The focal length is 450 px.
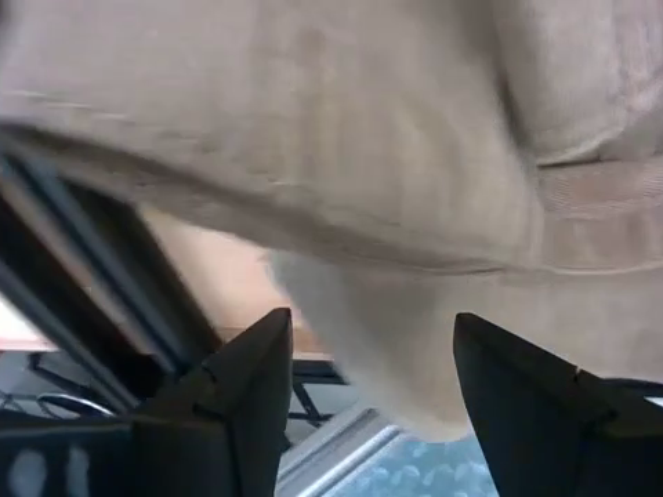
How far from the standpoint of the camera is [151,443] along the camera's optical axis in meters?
0.040

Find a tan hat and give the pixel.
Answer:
[348, 153]

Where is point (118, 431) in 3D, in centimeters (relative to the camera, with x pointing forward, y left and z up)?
(3.6, 1.7, -1.5)

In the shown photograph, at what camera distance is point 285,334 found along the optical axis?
0.304 ft

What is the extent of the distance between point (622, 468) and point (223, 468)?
50 millimetres

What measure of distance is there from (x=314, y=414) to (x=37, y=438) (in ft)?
0.550

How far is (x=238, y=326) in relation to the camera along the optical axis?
8.78 inches

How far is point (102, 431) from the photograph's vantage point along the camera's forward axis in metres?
0.036

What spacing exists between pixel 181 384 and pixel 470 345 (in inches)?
2.26

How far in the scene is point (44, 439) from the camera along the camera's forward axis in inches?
1.40

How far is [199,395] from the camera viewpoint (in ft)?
0.214

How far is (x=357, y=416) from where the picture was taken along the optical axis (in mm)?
191

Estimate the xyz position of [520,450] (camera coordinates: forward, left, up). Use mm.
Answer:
(75, -32, -35)

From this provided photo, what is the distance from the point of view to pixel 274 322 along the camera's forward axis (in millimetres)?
96
